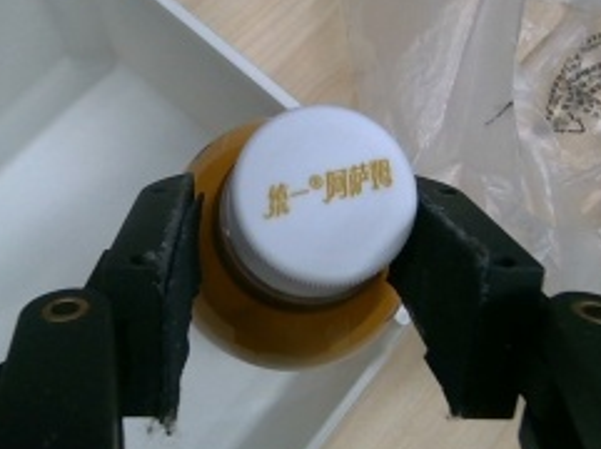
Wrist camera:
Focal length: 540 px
Would you mind estimating how wide the white cap at (320, 195) is? Tell me briefly. 2.8 cm wide.
What's the z-distance of the white cap at (320, 195) from the camera? Tell me briefly. Roughly 8.2 cm.
